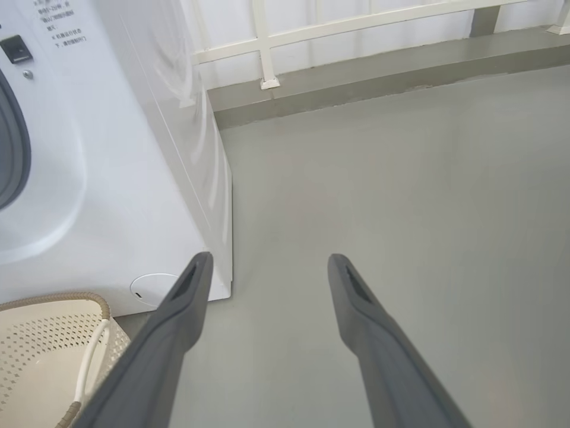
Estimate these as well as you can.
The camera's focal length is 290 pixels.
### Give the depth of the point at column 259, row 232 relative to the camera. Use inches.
roughly 25.7 inches

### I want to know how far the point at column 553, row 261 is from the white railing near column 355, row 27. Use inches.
roughly 35.5 inches

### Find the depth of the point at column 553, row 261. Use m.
roughly 0.503 metres

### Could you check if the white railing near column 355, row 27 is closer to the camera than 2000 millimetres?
yes

